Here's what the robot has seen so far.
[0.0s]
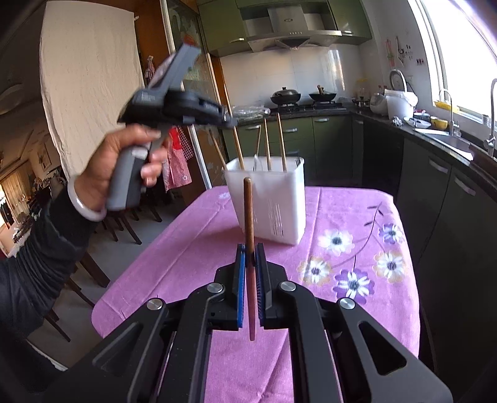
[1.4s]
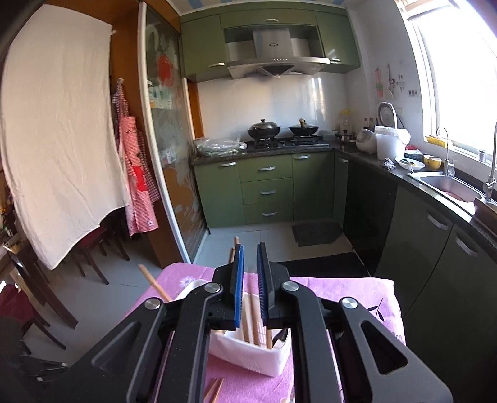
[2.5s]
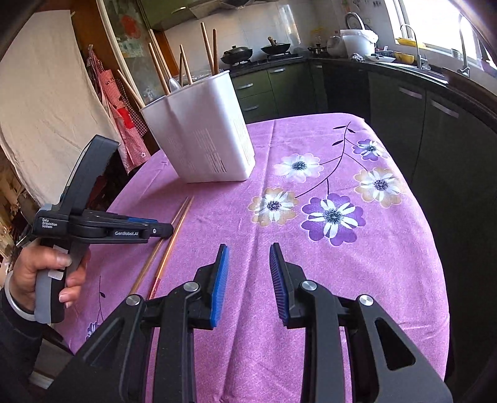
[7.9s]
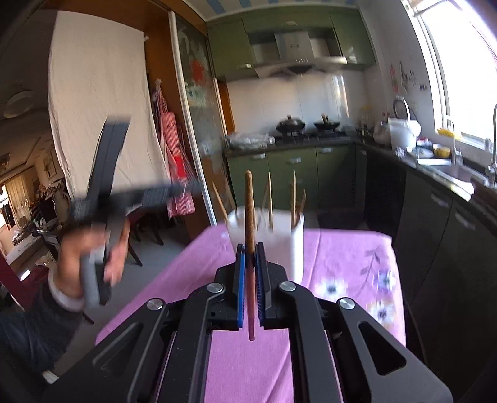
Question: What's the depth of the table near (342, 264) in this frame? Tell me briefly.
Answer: 39.8 centimetres.

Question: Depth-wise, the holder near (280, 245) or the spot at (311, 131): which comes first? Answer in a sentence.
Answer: It's the holder near (280, 245).

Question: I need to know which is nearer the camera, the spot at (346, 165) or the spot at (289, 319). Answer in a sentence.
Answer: Pretty sure it's the spot at (289, 319).

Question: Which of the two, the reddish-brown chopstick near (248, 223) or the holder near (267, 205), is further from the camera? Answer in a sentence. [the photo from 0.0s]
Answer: The holder lies farther out.

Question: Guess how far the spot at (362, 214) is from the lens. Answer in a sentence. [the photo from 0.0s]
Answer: That's 38.8 centimetres.

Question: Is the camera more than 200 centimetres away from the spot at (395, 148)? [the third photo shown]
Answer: No.

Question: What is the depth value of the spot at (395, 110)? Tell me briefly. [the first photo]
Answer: 87.4 centimetres from the camera.

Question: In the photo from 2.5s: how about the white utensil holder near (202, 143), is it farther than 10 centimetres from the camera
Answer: Yes.

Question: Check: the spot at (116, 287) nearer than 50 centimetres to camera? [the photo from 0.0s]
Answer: Yes.

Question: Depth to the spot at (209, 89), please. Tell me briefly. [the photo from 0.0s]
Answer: Maybe 160.9 centimetres.

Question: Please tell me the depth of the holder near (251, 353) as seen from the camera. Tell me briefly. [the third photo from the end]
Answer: 16.1 centimetres.

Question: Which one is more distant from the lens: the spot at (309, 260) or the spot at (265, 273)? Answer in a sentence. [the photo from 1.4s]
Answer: The spot at (309, 260), it's more distant.

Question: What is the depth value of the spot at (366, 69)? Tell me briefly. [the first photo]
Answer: Roughly 147.7 centimetres.

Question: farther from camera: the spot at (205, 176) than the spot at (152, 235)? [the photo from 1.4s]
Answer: Yes.

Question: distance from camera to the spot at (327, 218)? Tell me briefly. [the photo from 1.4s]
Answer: Maybe 186.4 centimetres.

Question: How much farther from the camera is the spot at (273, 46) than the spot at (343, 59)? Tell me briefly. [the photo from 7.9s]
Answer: 41.0 centimetres.

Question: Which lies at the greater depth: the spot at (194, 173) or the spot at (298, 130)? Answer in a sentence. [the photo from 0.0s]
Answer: The spot at (298, 130) is the more distant one.

